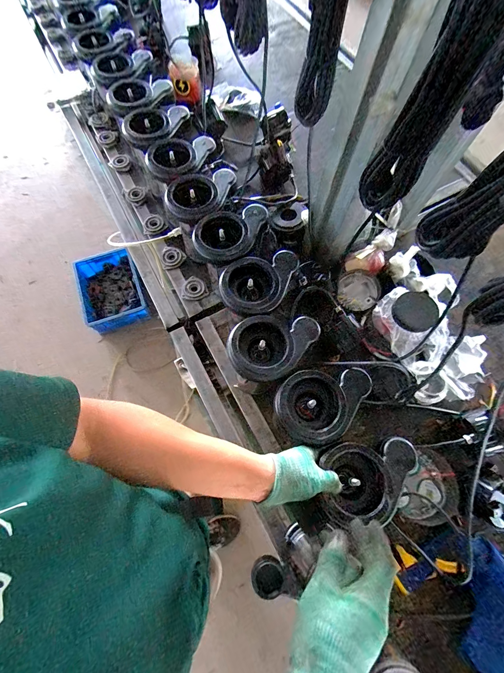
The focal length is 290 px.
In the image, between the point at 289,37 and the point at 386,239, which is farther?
the point at 289,37

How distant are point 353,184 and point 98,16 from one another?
101.7cm

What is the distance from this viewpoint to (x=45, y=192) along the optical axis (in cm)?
169.1

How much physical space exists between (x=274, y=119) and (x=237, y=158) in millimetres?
153

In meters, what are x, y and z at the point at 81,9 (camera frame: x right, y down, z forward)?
(-0.500, -0.962, 0.855)

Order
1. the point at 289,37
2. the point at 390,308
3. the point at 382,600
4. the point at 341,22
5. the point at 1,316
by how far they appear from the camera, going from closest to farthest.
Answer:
the point at 382,600
the point at 341,22
the point at 390,308
the point at 289,37
the point at 1,316

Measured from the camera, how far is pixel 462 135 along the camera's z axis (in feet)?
1.798

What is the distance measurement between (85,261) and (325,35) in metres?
1.496

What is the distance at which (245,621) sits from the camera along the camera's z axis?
1076 millimetres

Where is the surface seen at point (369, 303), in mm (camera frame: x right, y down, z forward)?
(293, -83, 727)

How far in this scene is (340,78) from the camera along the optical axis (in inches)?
17.01

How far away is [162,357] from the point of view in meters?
1.448

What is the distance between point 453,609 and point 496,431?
319mm

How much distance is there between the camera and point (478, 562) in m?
0.484

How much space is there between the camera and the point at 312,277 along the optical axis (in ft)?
2.176

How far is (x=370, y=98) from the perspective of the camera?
0.412 metres

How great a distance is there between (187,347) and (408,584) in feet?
2.068

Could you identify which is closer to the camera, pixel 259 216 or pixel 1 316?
pixel 259 216

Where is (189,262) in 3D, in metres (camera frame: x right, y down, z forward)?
(-0.165, -0.194, 0.762)

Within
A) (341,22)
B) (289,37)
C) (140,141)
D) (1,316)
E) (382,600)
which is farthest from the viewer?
(1,316)

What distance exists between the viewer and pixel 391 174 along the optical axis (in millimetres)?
406

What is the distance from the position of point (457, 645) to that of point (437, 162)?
34.61 inches

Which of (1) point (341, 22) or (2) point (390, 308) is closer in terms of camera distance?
(1) point (341, 22)
